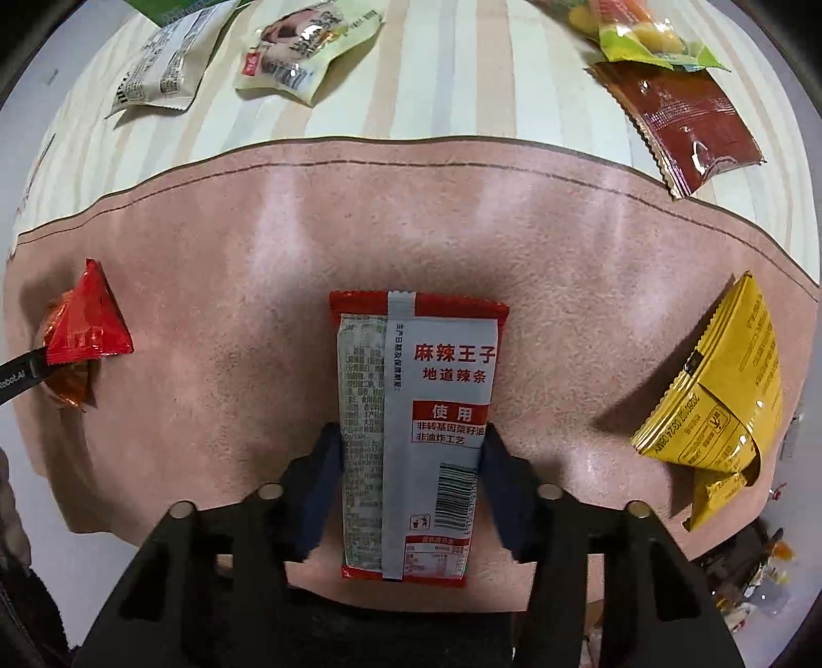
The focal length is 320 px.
true width of the red-and-white spicy-strip packet near (415,437) ... 51 millimetres
closest between the pink mat near (231,231) and the striped cloth near (462,77) ... the striped cloth
the pink mat near (231,231) to the striped cloth near (462,77) straight line ... 121 millimetres
the red-and-white spicy-strip packet near (415,437) range from camera ... 106 millimetres
